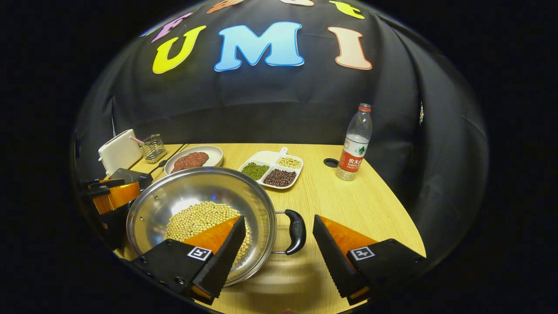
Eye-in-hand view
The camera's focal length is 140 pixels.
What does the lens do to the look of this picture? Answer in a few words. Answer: Fisheye distortion with black corners
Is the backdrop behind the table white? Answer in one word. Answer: No
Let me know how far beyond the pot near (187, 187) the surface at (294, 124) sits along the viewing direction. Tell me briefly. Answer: Roughly 0.294 m farther from the camera.
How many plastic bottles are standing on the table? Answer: There is one plastic bottle on the table.
